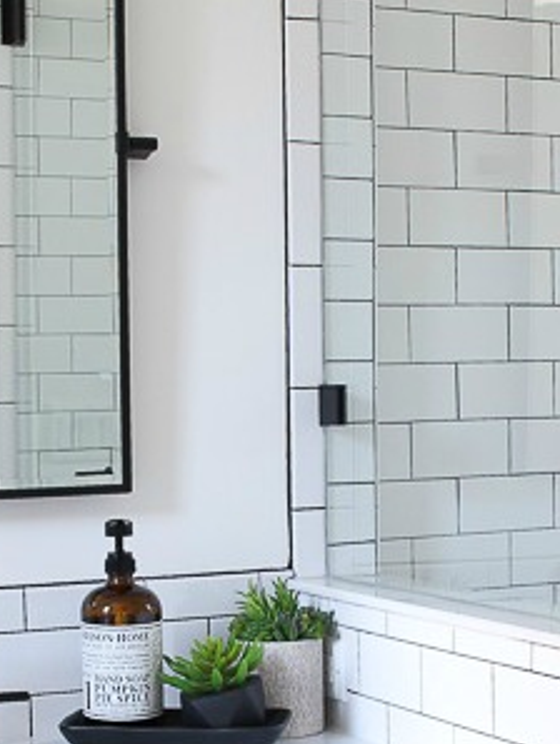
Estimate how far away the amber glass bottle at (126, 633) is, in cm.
205.1
